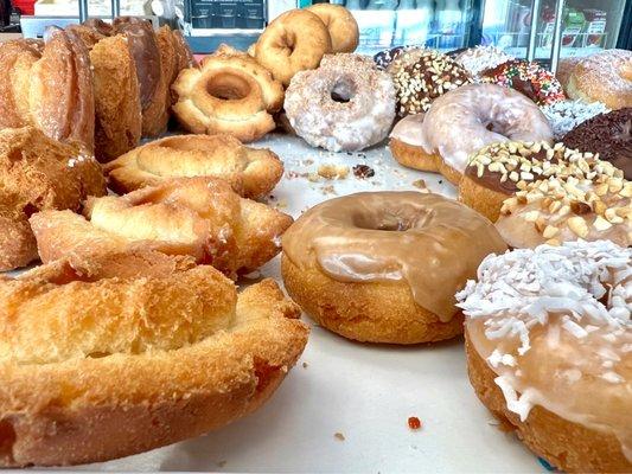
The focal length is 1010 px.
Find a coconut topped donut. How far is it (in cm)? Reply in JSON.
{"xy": [559, 343], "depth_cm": 32.0}
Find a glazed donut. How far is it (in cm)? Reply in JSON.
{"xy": [170, 225], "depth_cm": 40.8}
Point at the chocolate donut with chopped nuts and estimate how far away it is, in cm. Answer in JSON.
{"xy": [515, 172], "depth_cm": 49.0}
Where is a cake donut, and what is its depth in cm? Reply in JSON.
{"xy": [385, 263], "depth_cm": 37.9}
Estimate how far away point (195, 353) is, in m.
0.32
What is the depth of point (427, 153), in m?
0.58
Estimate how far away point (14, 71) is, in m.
0.50
